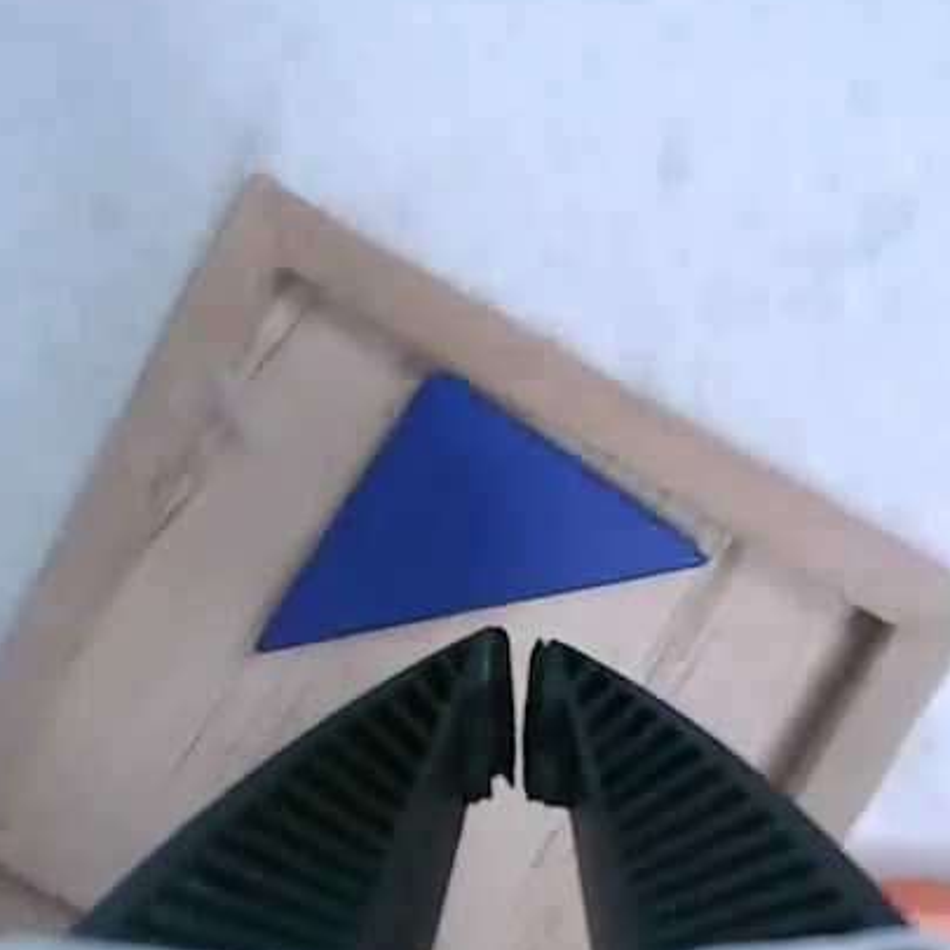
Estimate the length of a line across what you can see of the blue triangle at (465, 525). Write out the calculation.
Actual size: about 3.5 cm
Opposite edges: (436, 373), (482, 608)
Size in the image = sqrt((482 - 436)^2 + (608 - 373)^2) = 239 px
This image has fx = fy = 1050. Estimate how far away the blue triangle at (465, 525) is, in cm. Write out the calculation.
Distance from the camera = focal length * actual size / size in the image = 1050 * 3.5 / 239 = 15.4 cm
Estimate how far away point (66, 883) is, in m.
0.162
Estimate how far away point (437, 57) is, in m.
0.150
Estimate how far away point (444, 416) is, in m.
0.155
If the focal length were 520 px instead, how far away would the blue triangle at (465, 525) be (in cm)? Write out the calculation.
Distance from the camera = focal length * actual size / size in the image = 520 * 3.5 / 239 = 7.6 cm
